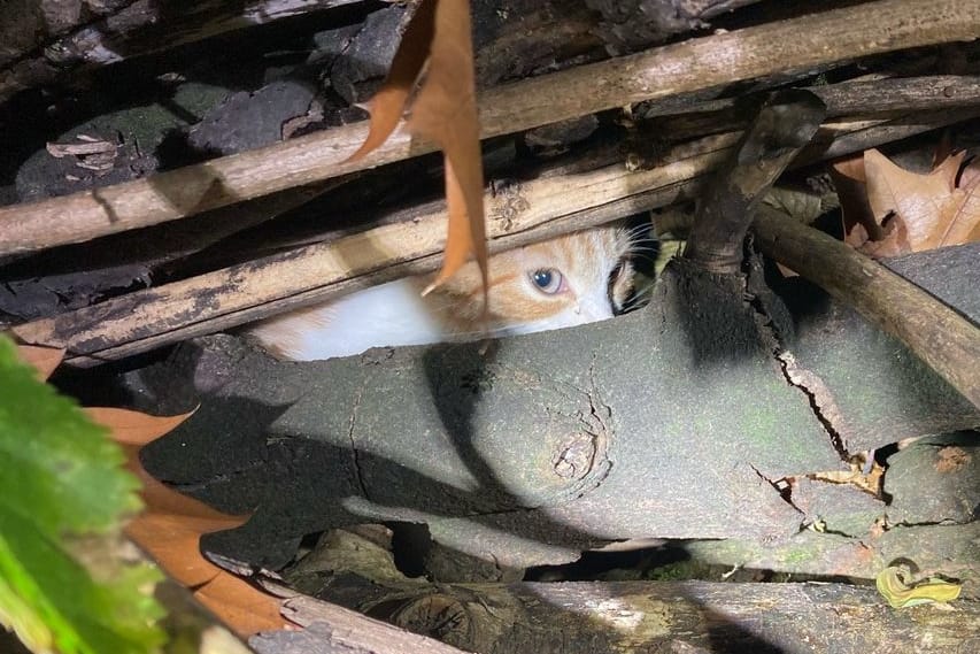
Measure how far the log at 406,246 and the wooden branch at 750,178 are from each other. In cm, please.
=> 14.0 centimeters.
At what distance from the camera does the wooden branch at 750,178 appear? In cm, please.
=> 43.2 centimeters.
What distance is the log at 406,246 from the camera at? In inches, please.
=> 18.9 inches.
